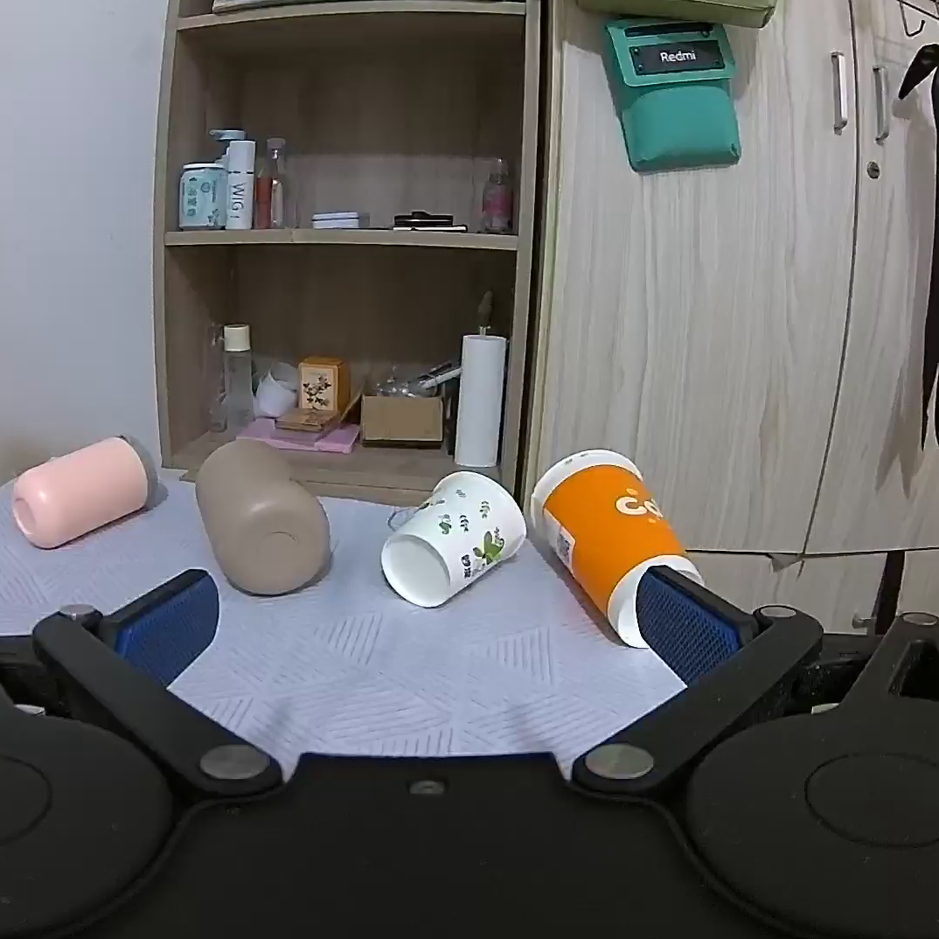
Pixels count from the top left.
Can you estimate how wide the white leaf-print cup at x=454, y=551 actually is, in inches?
Approximately 2.4 in
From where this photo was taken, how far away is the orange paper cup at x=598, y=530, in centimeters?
Approximately 39.4 cm
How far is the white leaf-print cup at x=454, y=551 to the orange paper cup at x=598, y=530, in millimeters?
Approximately 92 mm
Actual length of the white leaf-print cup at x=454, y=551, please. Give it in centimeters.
Approximately 9.8 cm
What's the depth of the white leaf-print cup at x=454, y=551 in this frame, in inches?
Approximately 15.2 in
